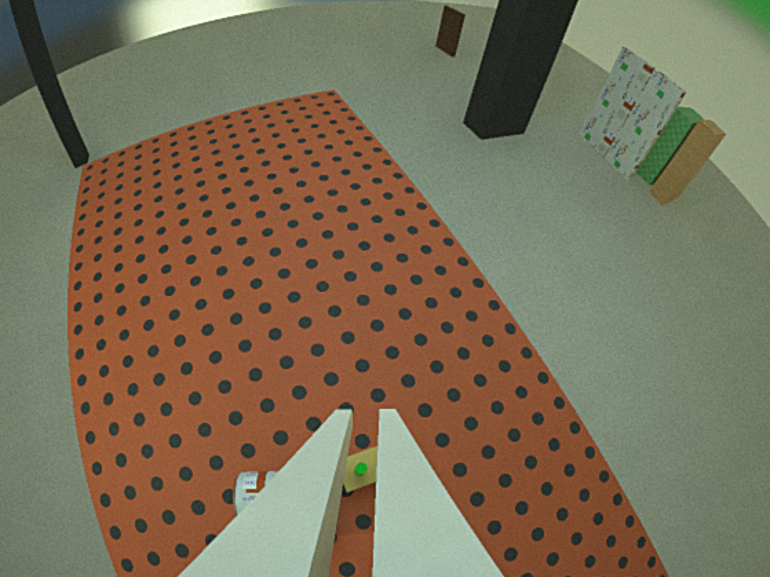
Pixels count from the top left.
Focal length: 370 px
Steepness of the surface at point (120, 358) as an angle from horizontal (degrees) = 0
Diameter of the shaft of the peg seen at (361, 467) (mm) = 13
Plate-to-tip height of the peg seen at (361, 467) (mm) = 53
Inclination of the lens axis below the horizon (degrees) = 57
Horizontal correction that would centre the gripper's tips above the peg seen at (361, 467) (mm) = 10
